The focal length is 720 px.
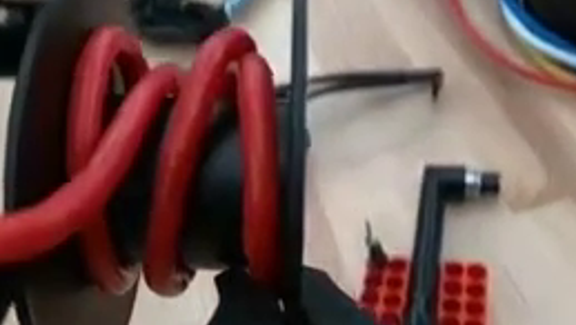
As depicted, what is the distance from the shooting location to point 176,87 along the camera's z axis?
11.3 cm

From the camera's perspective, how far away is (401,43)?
1.309ft

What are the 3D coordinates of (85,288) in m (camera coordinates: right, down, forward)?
(-0.032, 0.020, 0.110)

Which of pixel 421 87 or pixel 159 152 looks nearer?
pixel 159 152

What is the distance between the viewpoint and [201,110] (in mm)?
106

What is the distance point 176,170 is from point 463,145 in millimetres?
259

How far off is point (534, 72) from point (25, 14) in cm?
26.4

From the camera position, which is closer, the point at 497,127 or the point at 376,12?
the point at 497,127

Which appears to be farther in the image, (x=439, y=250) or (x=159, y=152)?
(x=439, y=250)

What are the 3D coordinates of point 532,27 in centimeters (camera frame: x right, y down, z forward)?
(11.7, -6.5, 36.6)

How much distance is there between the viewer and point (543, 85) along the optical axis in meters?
0.361

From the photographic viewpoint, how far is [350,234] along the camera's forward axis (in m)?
0.318

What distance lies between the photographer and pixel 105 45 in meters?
0.112

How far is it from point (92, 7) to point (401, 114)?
25.9 cm

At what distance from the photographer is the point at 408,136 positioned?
352 millimetres

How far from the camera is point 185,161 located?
4.07 inches

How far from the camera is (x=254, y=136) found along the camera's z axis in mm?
101

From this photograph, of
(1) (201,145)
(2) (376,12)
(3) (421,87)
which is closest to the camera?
(1) (201,145)

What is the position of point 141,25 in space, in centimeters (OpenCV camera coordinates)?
(-8.9, -8.2, 42.9)

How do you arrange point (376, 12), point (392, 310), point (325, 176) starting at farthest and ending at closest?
point (376, 12) > point (325, 176) > point (392, 310)

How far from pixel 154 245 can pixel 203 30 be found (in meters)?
0.324

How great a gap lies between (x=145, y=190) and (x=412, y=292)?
185mm
